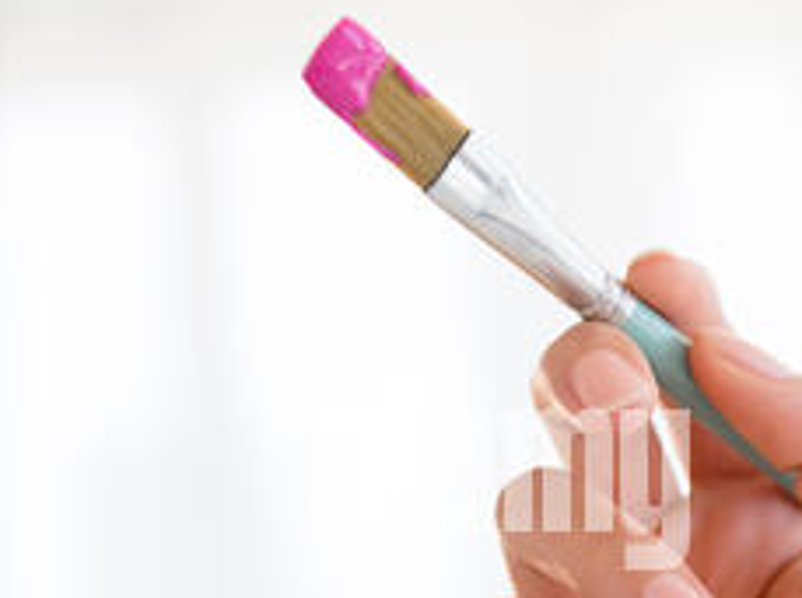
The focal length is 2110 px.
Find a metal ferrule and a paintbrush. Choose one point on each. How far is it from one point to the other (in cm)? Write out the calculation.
Metal ferrule: pixel (527, 232), depth ≈ 36.4 cm
Paintbrush: pixel (558, 257), depth ≈ 36.9 cm
Gap across the image ≈ 0.7 cm
Depth gap = 36.9 − 36.4 = 0.5 cm
Straight-line distance = √(gap across the image² + depth gap²) = √(0.7² + 0.5²) = 0.9 cm
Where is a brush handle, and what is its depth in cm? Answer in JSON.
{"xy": [712, 417], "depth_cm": 40.6}
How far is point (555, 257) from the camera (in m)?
0.369
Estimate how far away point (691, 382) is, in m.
0.402
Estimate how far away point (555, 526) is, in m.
0.386
